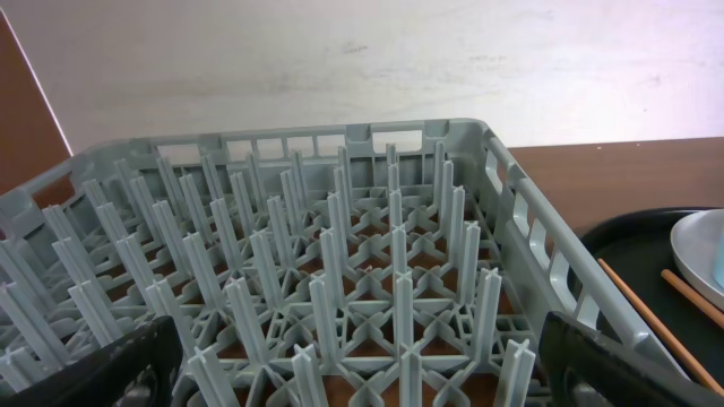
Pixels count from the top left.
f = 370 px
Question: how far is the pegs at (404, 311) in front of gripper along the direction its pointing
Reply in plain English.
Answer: Still 4.3 in.

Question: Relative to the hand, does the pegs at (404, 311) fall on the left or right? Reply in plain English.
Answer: Easy: right.

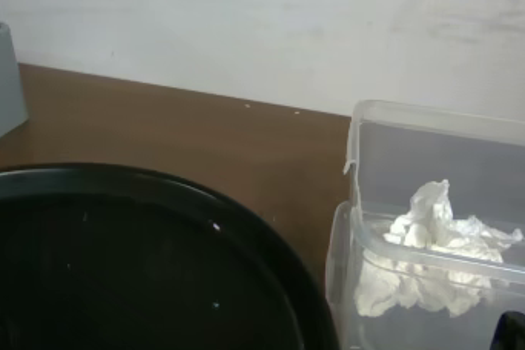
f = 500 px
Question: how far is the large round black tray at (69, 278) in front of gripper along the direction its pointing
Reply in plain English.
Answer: Still 7.8 in.

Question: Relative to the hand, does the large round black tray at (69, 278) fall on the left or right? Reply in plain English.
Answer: Easy: left.

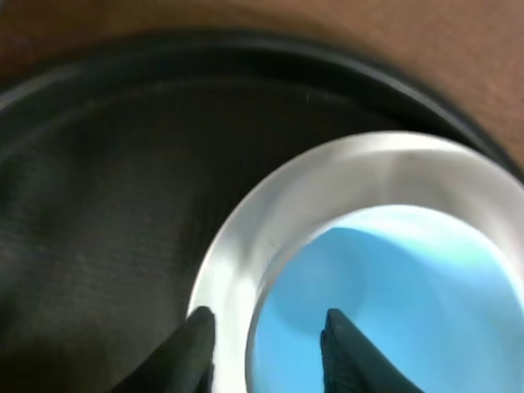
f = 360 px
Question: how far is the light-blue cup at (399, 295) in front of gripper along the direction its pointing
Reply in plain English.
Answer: Still 2.4 in.

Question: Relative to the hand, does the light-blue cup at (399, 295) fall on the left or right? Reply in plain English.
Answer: Easy: right.

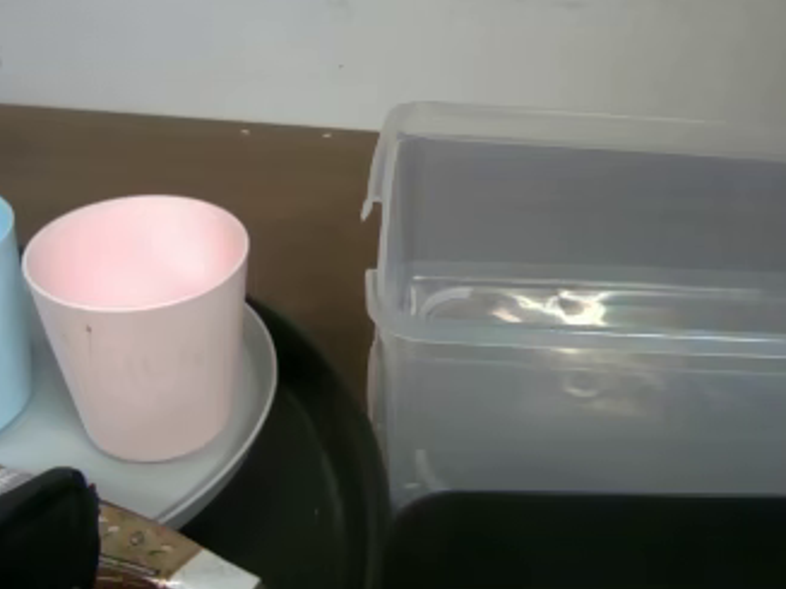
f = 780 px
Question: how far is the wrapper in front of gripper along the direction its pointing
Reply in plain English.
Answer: Still 3.1 in.

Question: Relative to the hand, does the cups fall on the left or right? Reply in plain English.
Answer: Easy: left.

